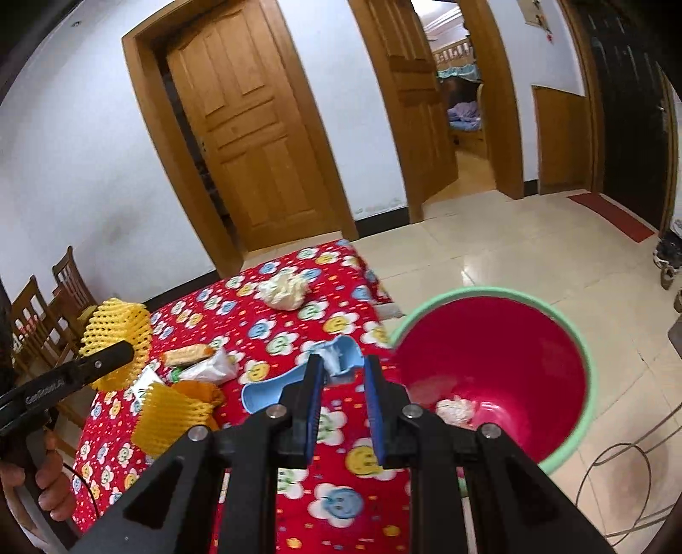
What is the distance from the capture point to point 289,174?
1.57m

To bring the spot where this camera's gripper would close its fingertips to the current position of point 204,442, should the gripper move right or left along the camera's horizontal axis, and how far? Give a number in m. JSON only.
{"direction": "left", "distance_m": 0.040}

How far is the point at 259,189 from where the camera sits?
5.437ft

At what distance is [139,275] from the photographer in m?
1.60

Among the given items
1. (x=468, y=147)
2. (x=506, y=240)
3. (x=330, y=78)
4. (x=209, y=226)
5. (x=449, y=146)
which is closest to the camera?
(x=330, y=78)

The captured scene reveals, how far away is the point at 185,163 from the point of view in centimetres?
127.9

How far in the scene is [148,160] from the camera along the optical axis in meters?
1.11

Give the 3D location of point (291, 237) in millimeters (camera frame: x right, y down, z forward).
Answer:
(-364, -428, 1856)

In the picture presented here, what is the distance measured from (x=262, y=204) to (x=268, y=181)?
7.34 inches

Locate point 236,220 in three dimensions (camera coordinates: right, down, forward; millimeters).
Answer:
(-802, -578, 1826)

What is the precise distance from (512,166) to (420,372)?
189.6cm

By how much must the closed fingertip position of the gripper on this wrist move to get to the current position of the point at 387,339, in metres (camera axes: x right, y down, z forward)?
(0.049, 0.011, 0.149)

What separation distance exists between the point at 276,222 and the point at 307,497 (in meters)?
1.83

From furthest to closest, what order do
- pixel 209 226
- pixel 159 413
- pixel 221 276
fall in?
pixel 221 276 > pixel 209 226 > pixel 159 413

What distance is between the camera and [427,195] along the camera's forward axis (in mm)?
1855

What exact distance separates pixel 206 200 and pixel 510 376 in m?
1.83

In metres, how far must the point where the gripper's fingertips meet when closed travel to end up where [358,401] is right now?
0.10

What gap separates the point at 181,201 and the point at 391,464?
5.708 feet

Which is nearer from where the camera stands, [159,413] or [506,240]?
[159,413]

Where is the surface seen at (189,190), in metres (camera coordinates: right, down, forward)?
(-0.944, -0.653, 1.325)

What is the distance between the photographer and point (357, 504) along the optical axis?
14.5 centimetres

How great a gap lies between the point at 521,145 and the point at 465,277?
1.21 metres

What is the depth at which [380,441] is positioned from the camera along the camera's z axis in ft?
0.23

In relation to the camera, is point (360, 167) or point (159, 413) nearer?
point (159, 413)

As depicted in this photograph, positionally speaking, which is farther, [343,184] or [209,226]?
[209,226]

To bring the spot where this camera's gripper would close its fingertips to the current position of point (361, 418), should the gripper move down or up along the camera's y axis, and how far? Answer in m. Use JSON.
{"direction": "down", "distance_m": 0.066}

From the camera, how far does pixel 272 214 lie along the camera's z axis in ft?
5.82
